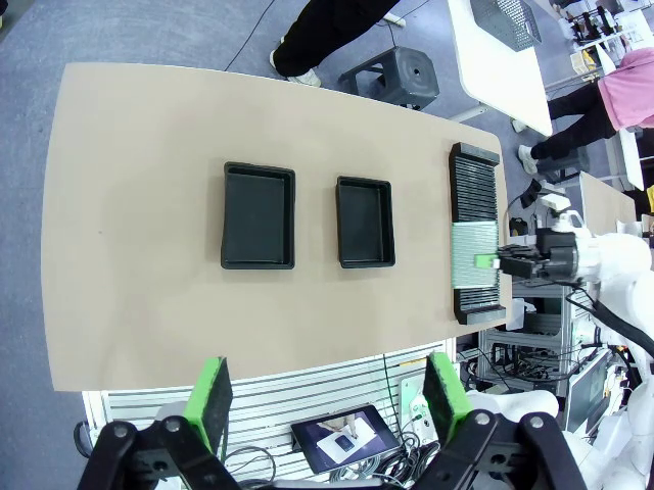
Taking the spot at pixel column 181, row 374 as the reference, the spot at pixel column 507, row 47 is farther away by 1.9 ft.
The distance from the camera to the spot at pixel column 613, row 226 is 5.6 ft.
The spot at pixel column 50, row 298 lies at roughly 1.6 ft from the camera.
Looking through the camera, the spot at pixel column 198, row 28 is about 4.8 ft away.
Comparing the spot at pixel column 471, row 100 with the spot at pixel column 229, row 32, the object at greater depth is the spot at pixel column 471, row 100.
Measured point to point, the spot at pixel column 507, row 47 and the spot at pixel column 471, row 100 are 4.2 ft apart.
